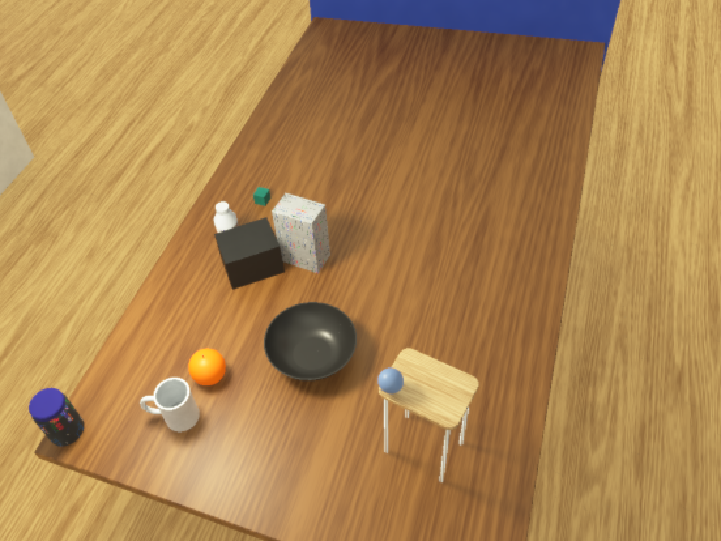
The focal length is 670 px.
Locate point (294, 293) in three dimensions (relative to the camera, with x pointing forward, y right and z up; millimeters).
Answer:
(1476, -146, -50)

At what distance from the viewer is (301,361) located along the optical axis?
4.457 ft

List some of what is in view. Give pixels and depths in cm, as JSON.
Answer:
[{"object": "box", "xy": [250, 252], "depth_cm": 143.7}, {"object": "bowl", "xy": [310, 341], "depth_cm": 138.8}, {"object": "jar", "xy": [56, 417], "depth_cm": 118.4}]

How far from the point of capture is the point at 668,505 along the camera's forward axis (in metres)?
1.874

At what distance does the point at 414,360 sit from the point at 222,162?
0.913 metres

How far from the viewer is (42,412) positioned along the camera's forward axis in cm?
117.4

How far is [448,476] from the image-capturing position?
120.5cm

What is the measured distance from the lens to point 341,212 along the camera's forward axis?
1.632 metres

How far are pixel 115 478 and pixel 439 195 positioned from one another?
37.97 inches

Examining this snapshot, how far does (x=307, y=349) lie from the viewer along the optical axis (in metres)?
1.376

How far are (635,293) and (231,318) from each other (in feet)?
4.806

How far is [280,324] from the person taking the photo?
1378 mm

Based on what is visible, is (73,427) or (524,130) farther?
(524,130)

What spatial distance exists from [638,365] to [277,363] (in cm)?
129.4

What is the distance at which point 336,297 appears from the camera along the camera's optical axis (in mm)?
1466

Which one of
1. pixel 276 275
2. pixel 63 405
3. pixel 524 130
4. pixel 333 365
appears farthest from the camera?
pixel 524 130

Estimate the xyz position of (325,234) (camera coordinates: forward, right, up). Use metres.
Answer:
(1.479, -0.077, 0.079)

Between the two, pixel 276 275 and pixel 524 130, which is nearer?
pixel 276 275
